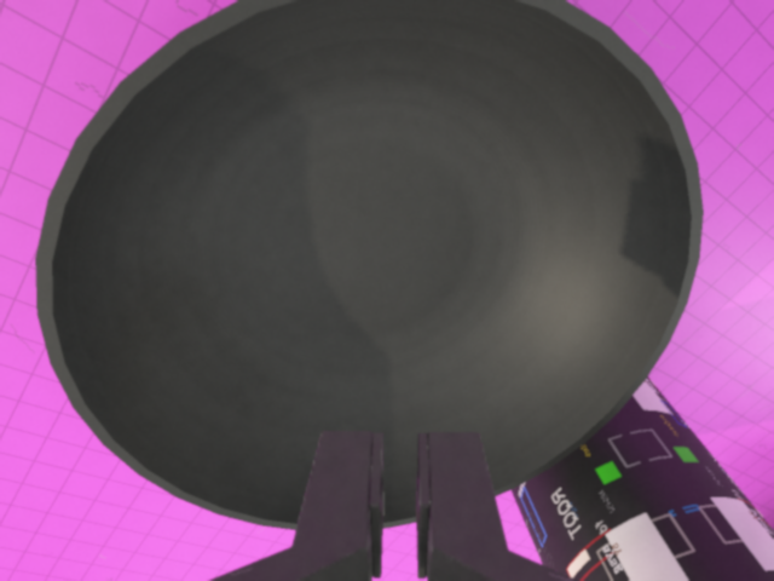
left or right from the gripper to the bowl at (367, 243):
Left
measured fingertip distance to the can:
8.9 cm
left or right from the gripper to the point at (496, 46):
Right
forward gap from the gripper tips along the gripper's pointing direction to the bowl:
7.7 cm
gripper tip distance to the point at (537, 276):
9.0 cm
